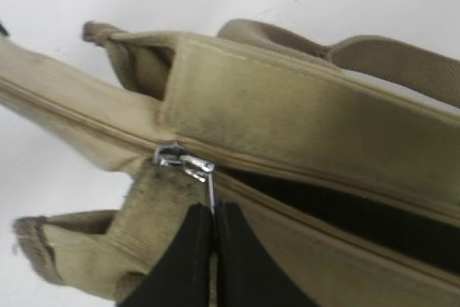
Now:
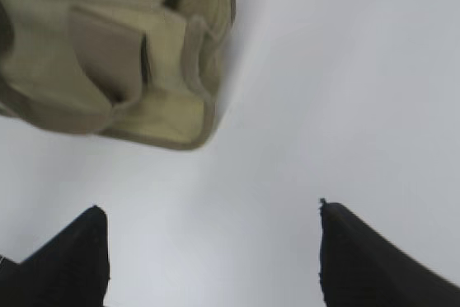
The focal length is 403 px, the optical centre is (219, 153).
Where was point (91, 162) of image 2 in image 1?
out of view
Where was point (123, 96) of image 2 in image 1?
out of view
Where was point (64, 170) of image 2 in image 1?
out of view
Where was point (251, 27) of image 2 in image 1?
out of view
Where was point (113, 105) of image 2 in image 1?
out of view
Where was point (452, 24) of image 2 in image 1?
out of view
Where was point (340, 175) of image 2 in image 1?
out of view
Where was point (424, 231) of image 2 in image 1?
out of view
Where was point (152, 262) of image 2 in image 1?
out of view
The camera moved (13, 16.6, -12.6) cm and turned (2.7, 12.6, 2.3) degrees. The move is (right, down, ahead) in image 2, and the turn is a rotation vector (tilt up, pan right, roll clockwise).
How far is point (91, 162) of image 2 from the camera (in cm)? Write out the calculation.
Match in image 1: out of view, so can't triangulate
Depth ≈ 42.0 cm
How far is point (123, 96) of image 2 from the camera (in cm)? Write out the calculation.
Match in image 1: out of view, so can't triangulate
Depth ≈ 28.8 cm
